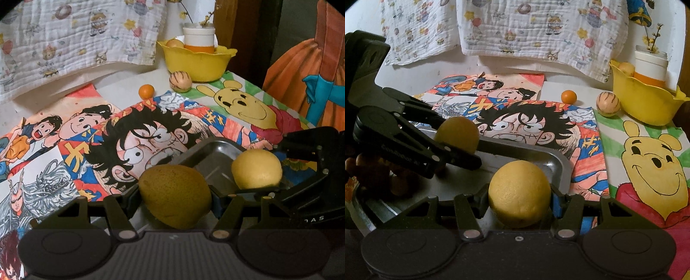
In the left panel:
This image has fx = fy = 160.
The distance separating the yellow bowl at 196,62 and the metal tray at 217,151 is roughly 0.235 metres.
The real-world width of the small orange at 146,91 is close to 0.035 metres.
